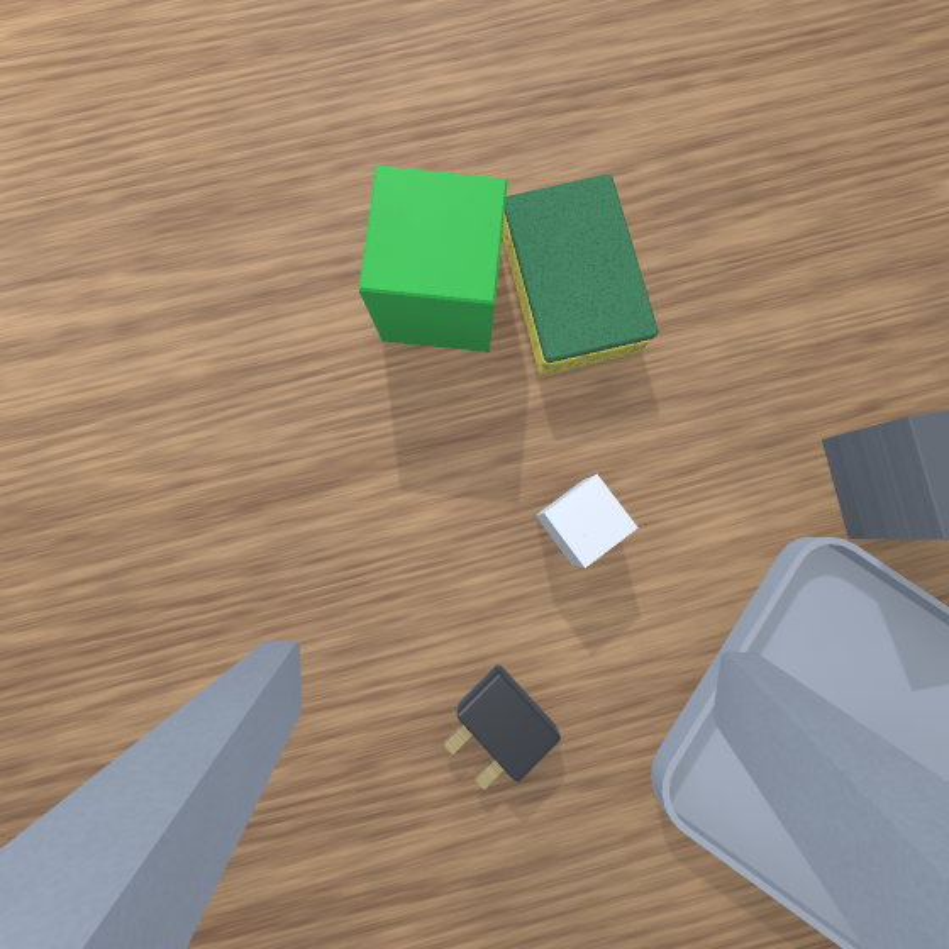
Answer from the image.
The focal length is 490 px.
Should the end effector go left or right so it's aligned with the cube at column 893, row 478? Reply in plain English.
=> From what I can see, right.
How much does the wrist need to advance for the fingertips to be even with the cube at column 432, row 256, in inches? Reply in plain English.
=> 5.2in from the fingertips.
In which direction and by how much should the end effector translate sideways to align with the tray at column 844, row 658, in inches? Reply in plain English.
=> Just about 7.2in to the right.
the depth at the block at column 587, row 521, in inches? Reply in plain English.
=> The depth is 9.1in.
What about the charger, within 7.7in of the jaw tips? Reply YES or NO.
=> YES
